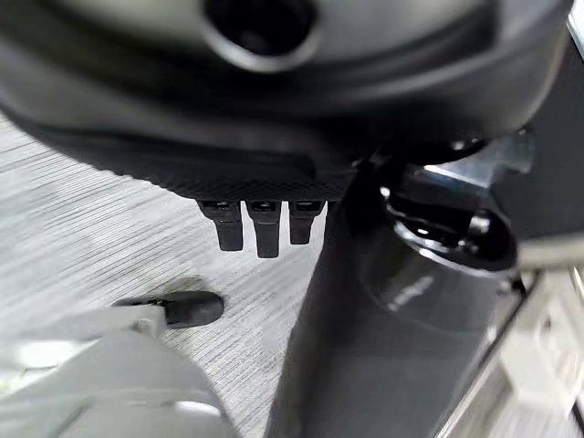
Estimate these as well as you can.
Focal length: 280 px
Work out how much farther the surface at (229, 373) lies from the camera than the surface at (335, 192) does. 51.2 cm.
Give me the range from the camera to the surface at (380, 388). 6.5 cm.
how far away is the surface at (96, 384) from the surface at (229, 373) 51.2 cm.
